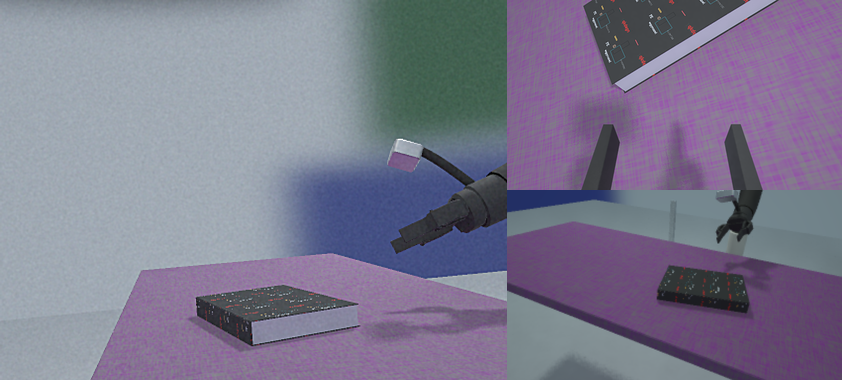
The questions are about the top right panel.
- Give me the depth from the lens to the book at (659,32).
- 9.2 inches
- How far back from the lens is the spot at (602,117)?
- 9.8 inches
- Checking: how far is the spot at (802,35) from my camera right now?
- 8.3 inches
